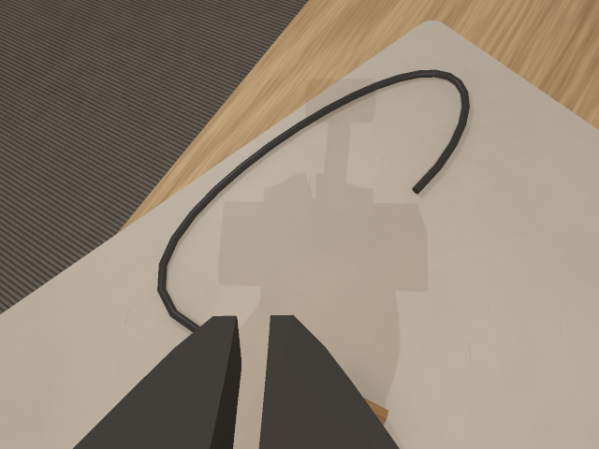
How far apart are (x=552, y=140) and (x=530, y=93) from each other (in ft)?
0.160

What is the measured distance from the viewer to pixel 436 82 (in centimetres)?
41.1

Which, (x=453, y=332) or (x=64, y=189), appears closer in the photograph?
(x=453, y=332)

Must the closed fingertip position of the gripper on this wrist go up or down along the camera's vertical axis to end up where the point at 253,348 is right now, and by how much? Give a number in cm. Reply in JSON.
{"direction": "down", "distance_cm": 5.9}

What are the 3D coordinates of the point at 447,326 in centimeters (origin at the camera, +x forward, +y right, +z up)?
(32.0, 9.8, -6.8)

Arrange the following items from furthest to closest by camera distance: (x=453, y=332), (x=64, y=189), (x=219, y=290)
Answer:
1. (x=64, y=189)
2. (x=219, y=290)
3. (x=453, y=332)

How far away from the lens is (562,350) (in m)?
0.304

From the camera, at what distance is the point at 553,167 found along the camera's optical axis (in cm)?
36.1

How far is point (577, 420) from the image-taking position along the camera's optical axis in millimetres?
286

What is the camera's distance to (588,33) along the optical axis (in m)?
0.415

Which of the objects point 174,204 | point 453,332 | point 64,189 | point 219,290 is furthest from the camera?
point 64,189

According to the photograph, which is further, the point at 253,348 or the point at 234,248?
the point at 234,248

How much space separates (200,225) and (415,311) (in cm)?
17.5

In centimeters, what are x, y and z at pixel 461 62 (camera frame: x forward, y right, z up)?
(41.8, 14.0, 14.0)

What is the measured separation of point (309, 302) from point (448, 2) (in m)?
0.317

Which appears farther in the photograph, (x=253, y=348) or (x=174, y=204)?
(x=174, y=204)

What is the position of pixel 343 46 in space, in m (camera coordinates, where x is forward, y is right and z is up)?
(0.448, 0.040, 0.165)

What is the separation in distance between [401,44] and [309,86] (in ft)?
0.304

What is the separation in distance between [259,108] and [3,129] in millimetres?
1721

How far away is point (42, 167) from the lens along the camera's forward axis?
5.454 feet

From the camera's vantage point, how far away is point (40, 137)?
5.662 feet

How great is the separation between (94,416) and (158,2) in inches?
78.42

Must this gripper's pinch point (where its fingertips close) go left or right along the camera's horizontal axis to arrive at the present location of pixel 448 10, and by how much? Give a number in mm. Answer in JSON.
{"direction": "right", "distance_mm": 149}

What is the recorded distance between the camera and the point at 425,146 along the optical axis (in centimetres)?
38.5

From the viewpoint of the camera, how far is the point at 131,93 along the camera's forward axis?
176.3 centimetres

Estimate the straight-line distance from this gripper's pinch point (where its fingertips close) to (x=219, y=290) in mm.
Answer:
251

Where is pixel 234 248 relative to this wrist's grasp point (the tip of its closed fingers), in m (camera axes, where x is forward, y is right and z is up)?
(0.259, -0.040, 0.008)
